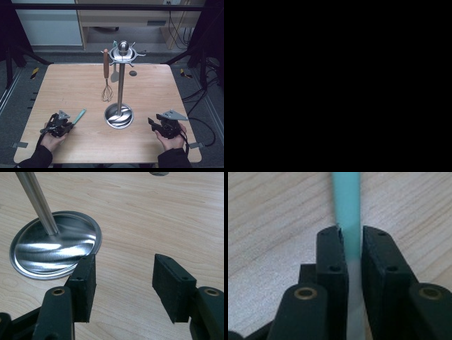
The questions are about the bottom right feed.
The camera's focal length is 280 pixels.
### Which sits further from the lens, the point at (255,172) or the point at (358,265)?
point at (255,172)

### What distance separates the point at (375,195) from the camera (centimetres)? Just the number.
12.8

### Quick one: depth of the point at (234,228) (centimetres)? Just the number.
12.2

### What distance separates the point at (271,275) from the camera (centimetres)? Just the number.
11.7

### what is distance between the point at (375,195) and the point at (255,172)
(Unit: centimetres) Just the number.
5.8

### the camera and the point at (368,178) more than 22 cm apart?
no

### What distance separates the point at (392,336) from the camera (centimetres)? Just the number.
8.0

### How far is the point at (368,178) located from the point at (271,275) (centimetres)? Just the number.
6.3

